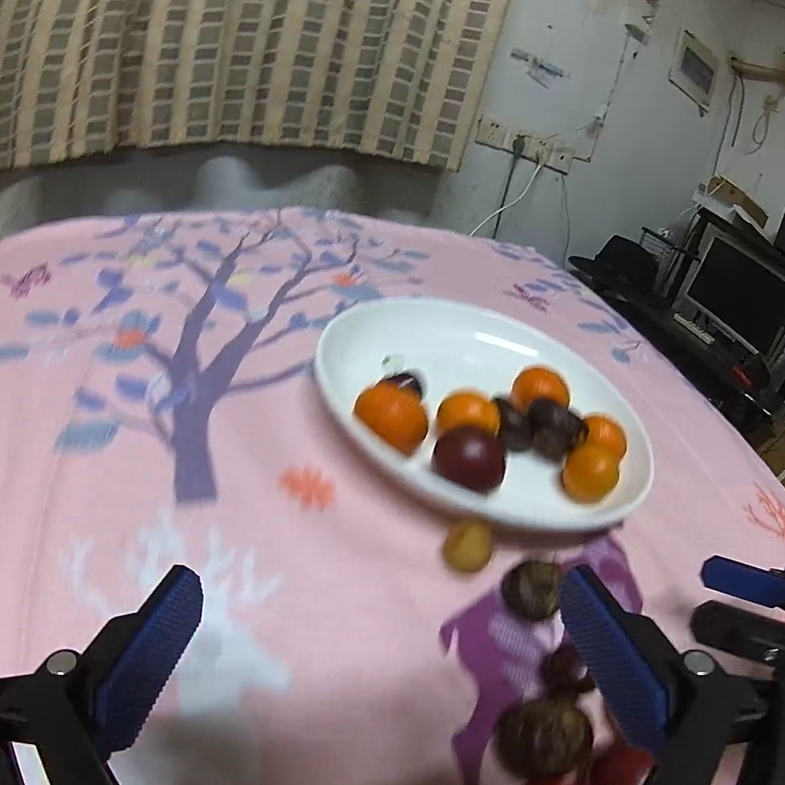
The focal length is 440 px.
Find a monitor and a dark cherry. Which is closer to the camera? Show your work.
Monitor: pixel (731, 291), depth ≈ 107.2 cm
Dark cherry: pixel (467, 456), depth ≈ 22.5 cm
Compare the depths: 22.5 < 107.2
Closer: dark cherry
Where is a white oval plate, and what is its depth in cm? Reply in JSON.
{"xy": [459, 346], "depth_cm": 37.8}
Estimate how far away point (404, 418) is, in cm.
24.0
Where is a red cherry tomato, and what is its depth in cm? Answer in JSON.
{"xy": [620, 771], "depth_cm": 12.0}
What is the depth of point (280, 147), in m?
0.838
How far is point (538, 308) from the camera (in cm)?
52.9
